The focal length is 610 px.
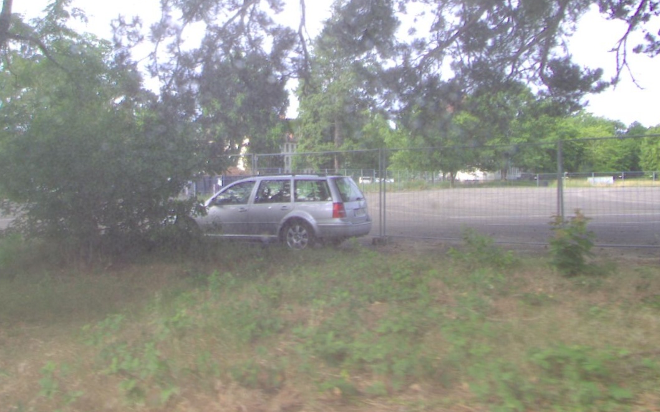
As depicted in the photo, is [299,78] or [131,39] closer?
[131,39]

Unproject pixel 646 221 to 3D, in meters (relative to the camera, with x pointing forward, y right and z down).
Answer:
(20.01, 9.40, 0.42)

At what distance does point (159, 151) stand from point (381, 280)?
5010 millimetres

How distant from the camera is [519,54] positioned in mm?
11224

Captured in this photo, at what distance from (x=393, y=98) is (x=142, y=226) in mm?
6626

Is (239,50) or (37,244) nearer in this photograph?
(239,50)

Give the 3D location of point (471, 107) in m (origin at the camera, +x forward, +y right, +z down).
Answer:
(12.59, 2.76, -1.89)

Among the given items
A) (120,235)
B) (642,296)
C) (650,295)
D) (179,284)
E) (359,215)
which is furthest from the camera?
(359,215)

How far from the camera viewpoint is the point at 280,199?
12.4 metres

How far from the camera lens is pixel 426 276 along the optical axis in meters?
7.61

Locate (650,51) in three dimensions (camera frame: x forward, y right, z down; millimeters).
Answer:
(11968, 5761, -2729)

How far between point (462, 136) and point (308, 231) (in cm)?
359

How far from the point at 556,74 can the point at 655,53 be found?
71.5 inches

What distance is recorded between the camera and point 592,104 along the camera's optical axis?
12.6 meters

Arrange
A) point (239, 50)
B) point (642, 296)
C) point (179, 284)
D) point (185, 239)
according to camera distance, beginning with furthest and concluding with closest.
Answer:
point (185, 239)
point (239, 50)
point (179, 284)
point (642, 296)

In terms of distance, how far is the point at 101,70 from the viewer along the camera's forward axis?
9804mm

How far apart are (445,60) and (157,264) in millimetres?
6464

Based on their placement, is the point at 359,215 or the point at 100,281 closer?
the point at 100,281

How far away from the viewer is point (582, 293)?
6766 mm

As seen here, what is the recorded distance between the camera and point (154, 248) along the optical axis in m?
9.28

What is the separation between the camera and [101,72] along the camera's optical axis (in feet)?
32.6

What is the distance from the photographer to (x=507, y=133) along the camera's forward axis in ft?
42.4

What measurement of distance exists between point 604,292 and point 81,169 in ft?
21.0
